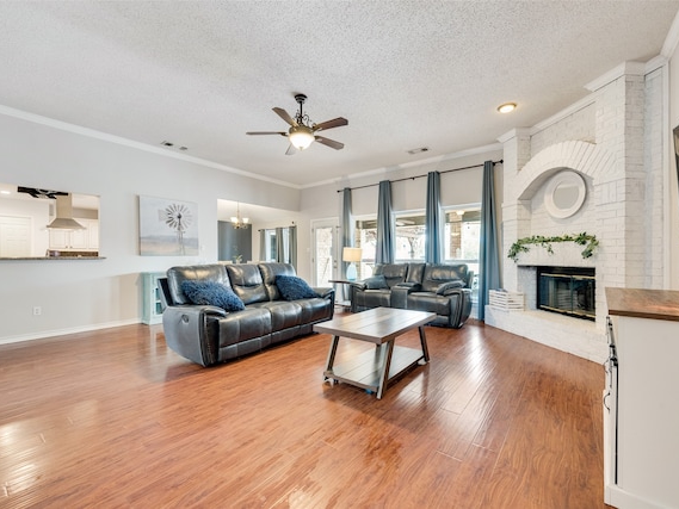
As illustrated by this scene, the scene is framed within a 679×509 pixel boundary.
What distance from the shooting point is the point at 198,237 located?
5.67 meters

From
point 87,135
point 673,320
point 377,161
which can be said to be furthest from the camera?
point 377,161

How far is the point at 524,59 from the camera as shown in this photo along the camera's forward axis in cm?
287

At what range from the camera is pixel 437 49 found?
8.87 feet

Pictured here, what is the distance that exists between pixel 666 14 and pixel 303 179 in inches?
237

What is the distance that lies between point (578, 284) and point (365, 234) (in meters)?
4.10

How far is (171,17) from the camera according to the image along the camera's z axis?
228 cm

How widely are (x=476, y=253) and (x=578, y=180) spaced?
6.65ft

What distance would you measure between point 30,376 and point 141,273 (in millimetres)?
2310

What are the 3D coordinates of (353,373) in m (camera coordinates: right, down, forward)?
(0.12, 1.06, 2.66)

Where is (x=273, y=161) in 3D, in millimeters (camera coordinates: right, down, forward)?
(-1311, -1842, 5872)

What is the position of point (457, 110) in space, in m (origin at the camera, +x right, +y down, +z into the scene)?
(1.51, -1.86, 3.89)

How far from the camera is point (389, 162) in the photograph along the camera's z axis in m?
6.16

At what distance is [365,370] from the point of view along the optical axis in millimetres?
2738

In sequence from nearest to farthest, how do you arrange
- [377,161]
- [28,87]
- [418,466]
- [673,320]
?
[673,320] → [418,466] → [28,87] → [377,161]

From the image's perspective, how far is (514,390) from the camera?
8.39 feet

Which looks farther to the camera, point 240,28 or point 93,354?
point 93,354

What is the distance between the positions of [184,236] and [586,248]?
603 cm

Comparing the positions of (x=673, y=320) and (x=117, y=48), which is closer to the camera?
(x=673, y=320)

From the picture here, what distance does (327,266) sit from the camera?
25.4 feet

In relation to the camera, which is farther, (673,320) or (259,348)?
(259,348)

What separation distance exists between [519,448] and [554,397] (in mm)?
907

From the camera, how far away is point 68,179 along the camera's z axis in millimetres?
4151
